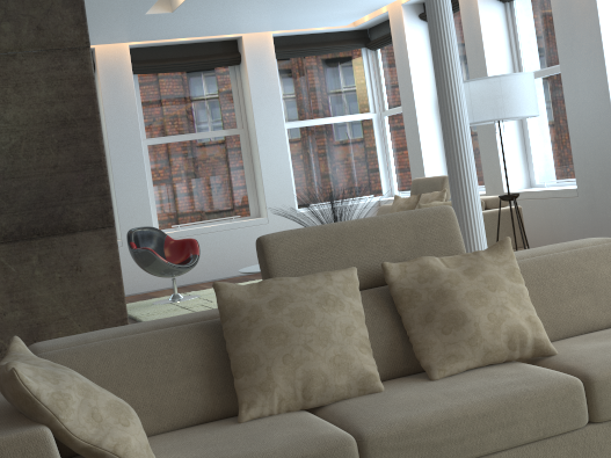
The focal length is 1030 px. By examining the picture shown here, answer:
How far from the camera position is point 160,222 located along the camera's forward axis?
1309 centimetres

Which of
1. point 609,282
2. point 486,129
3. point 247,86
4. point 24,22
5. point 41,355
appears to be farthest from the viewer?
point 247,86

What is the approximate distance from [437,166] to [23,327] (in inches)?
289

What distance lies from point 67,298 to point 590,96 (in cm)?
503

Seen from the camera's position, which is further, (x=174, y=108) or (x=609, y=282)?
(x=174, y=108)

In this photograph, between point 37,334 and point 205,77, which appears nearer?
point 37,334

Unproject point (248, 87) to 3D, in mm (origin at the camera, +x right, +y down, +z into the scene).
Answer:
(-720, -1802, 13123)

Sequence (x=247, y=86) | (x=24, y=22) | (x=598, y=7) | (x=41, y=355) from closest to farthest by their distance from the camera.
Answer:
(x=41, y=355)
(x=24, y=22)
(x=598, y=7)
(x=247, y=86)

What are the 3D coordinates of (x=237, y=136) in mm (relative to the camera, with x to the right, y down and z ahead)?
(-878, -1203, 13386)

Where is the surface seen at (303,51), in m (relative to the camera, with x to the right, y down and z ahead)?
(-0.03, -2.34, 13.51)

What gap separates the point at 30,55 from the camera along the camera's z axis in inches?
224

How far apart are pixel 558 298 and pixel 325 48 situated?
399 inches

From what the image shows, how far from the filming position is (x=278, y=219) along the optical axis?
13.2 m

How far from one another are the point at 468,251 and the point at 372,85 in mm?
8033

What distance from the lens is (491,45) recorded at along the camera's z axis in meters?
10.4

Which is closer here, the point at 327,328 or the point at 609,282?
the point at 327,328

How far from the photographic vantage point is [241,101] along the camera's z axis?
13.4 meters

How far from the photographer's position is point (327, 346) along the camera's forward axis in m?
3.41

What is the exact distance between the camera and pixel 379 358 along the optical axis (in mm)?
3604

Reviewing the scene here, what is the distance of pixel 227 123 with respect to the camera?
1339cm

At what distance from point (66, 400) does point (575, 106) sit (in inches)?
276

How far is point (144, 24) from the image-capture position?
11.3 metres

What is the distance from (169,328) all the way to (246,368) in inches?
13.2
